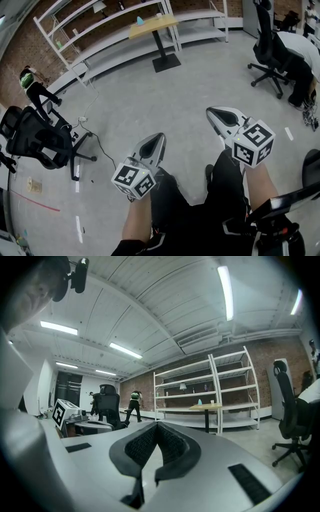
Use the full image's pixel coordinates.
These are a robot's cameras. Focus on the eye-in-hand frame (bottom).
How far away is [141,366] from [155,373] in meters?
1.052

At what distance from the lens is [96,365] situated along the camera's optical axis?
11.475 ft

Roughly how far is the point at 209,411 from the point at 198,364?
1517 mm

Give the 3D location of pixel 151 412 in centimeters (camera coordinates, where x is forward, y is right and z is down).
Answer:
(350.9, -34.4, 133.5)

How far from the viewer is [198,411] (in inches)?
91.02

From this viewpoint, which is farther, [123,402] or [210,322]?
[123,402]

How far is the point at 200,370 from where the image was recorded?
243.9cm

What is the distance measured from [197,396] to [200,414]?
64.2 cm

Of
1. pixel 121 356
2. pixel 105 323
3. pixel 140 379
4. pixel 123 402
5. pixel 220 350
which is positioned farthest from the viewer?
pixel 123 402

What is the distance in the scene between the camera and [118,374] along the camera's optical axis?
4.547 meters

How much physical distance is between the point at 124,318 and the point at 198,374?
9.335 feet

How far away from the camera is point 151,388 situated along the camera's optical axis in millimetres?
3762

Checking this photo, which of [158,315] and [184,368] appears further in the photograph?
[184,368]

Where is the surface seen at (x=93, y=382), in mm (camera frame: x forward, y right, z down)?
(4472, -4662, -172)

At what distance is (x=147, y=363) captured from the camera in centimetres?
400.3

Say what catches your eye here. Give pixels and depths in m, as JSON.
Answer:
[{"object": "table", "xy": [206, 406], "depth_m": 1.260}]

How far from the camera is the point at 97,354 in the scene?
2.670m

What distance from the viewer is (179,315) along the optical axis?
1500 millimetres
